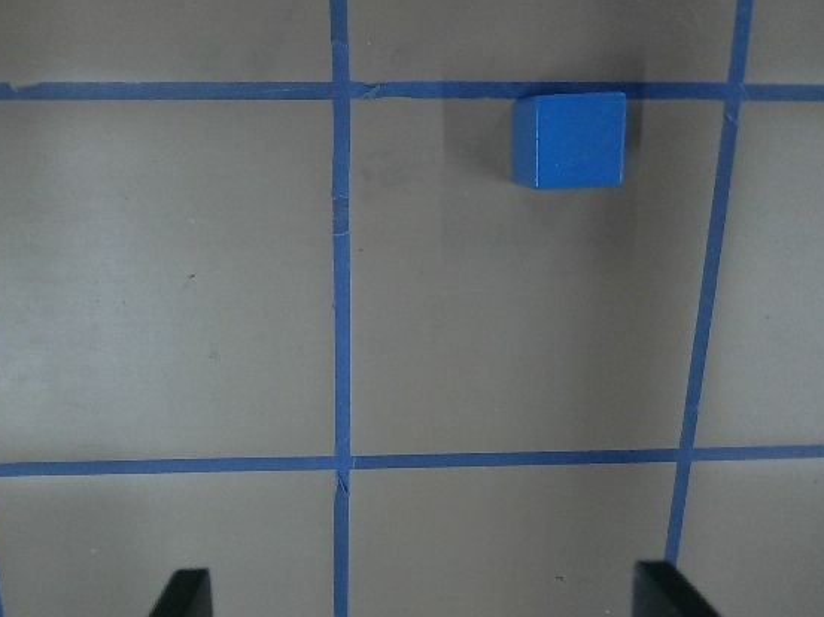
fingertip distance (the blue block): 28 cm.
